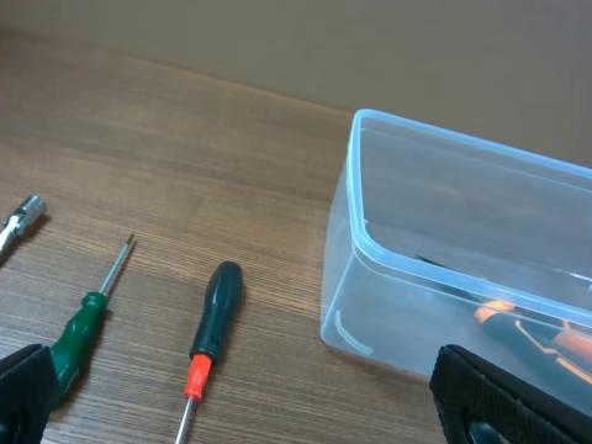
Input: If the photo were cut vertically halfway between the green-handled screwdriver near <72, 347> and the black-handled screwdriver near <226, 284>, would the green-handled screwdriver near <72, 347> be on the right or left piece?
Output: left
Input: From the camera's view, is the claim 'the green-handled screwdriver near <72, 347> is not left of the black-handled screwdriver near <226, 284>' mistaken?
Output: yes
